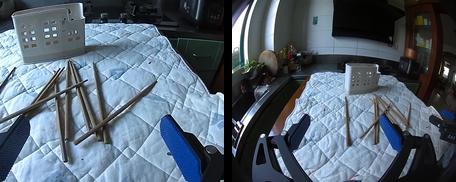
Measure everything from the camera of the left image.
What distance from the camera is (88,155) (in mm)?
227

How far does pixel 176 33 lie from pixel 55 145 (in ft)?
2.594

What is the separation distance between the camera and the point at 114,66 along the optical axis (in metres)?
0.419

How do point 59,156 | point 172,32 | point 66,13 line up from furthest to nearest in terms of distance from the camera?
point 172,32, point 66,13, point 59,156

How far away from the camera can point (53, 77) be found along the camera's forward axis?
1.175 ft

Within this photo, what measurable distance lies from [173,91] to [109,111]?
6.15 inches

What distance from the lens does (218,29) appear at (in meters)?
0.839

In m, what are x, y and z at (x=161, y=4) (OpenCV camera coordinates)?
(0.418, -0.678, 1.127)

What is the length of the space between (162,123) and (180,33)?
2.640 feet

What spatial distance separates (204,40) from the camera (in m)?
0.803

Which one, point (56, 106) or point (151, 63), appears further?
point (151, 63)

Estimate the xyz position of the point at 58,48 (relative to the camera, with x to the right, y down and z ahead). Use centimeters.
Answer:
(-14.7, -11.6, 41.6)

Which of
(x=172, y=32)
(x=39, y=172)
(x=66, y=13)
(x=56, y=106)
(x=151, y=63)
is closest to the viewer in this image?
(x=39, y=172)

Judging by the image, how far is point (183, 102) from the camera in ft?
1.057

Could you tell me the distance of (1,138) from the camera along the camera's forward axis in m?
0.073

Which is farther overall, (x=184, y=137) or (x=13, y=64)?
(x=13, y=64)

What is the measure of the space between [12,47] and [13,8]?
71.5 cm

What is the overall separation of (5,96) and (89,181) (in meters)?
0.259

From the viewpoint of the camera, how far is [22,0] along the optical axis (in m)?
0.977

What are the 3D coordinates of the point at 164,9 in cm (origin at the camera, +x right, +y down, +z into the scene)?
(43.0, -62.2, 111.2)

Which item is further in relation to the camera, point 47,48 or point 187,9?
point 187,9

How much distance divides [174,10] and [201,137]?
1.231 metres

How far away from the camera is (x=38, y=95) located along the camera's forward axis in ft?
1.012
